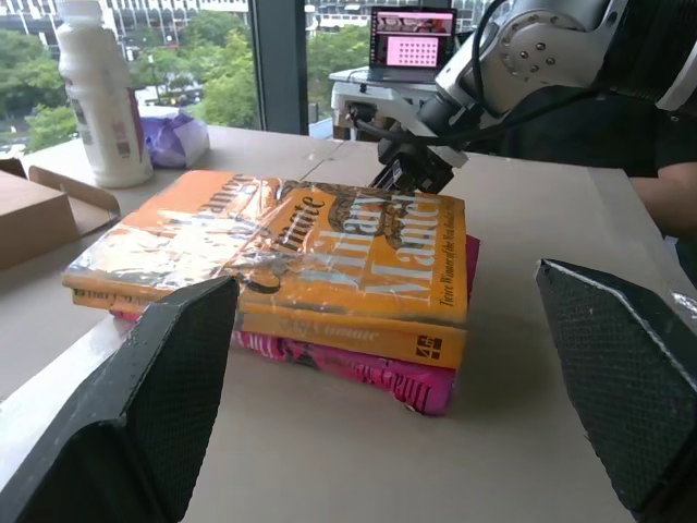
From this vantage point, how far off is the spot at pixel [403, 344] in millimeters? Roughly is fine.
=> 231 mm
i need the depth for the spot at pixel [418, 444]
Measure in millimeters. Roughly is fine.
=> 225 mm
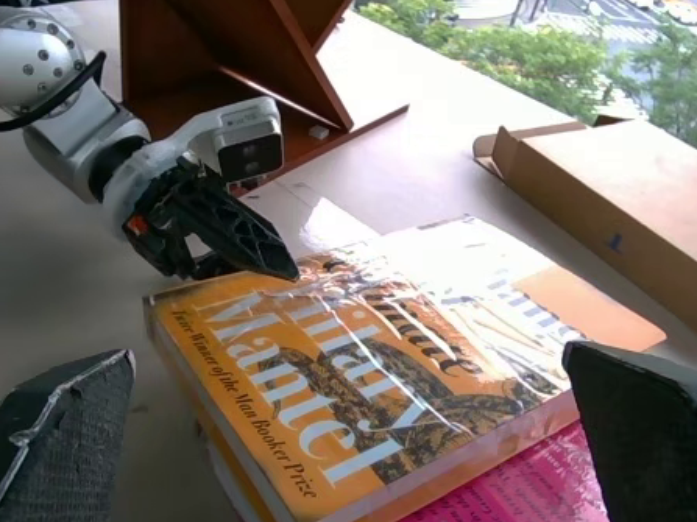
From this vantage point, how far off is the spot at pixel [482, 472] in millimeters? Roughly is fine.
=> 273 mm
i need the depth for the spot at pixel [167, 348]
Measure in millimeters. Roughly is fine.
=> 284 mm
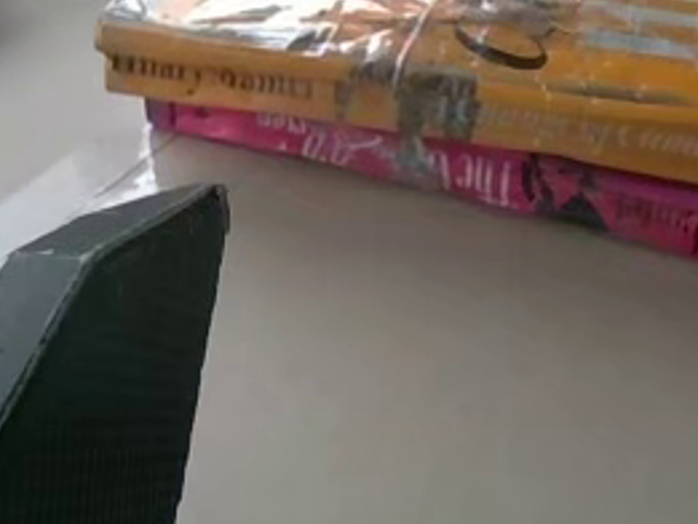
From this vantage point, how far off is the spot at pixel [576, 68] in millimeters? Roughly is fine.
=> 284 mm
i need the depth for the spot at pixel [445, 167]
Measure in millimeters. Roughly is fine.
=> 311 mm
